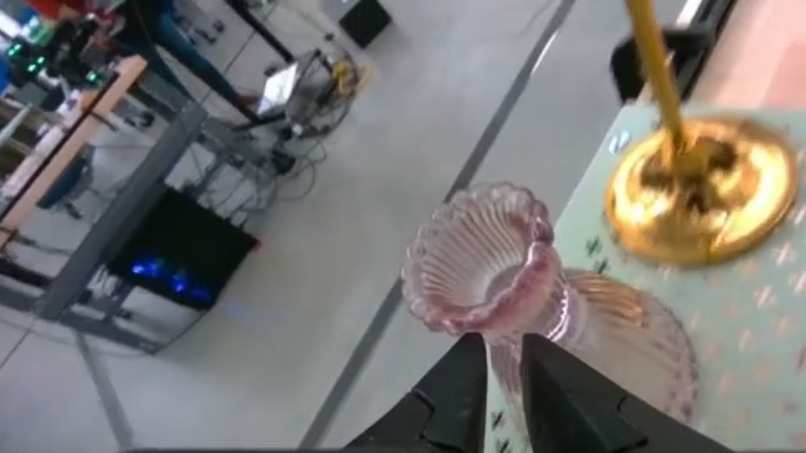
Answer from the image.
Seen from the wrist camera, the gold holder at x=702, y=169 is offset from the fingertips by 0.074 m right.
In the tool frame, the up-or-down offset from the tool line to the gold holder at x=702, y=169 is 0.032 m up.
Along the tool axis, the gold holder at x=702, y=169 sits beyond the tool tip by 0.070 m.
